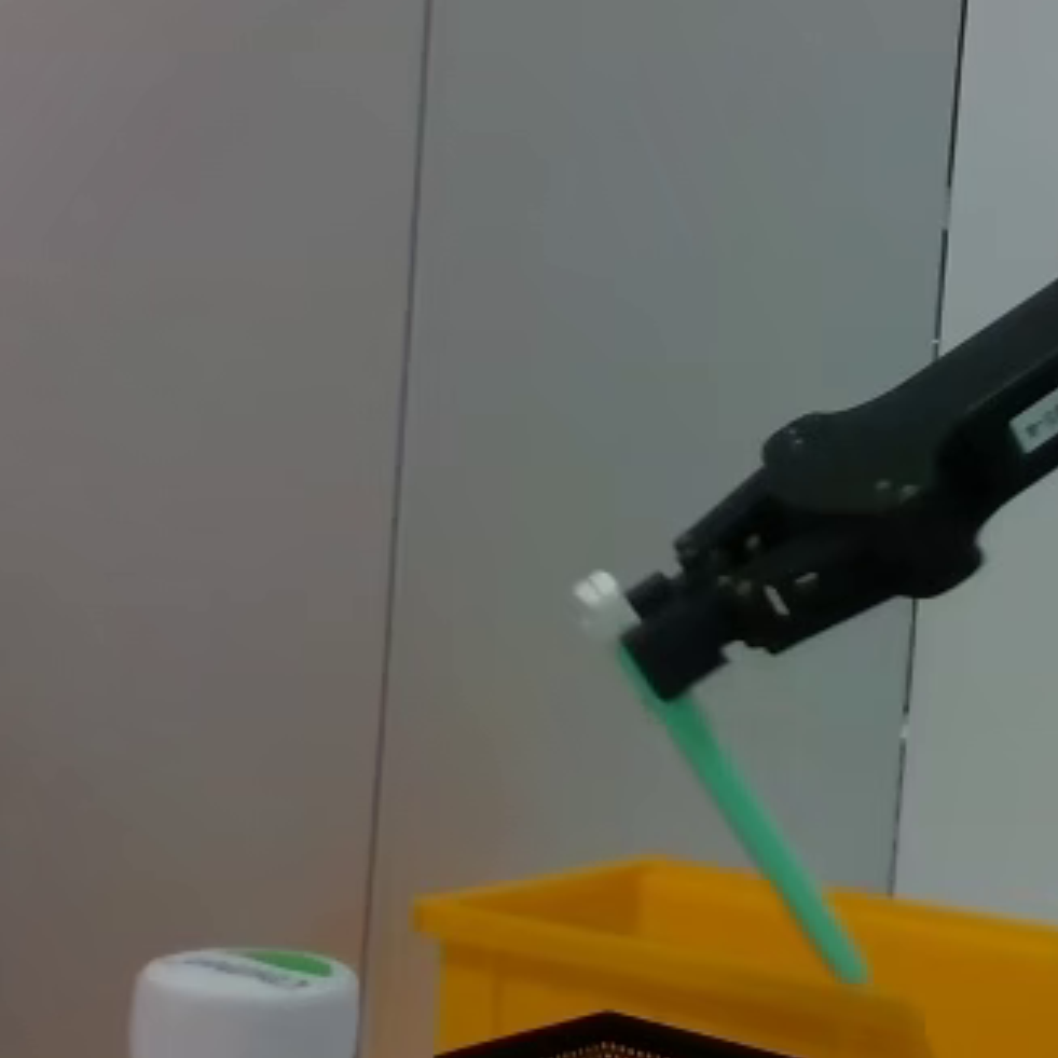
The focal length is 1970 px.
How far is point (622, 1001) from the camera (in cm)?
61.1
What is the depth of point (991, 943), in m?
0.686
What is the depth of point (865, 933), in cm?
70.8
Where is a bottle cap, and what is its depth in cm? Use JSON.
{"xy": [244, 1033], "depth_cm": 28.3}
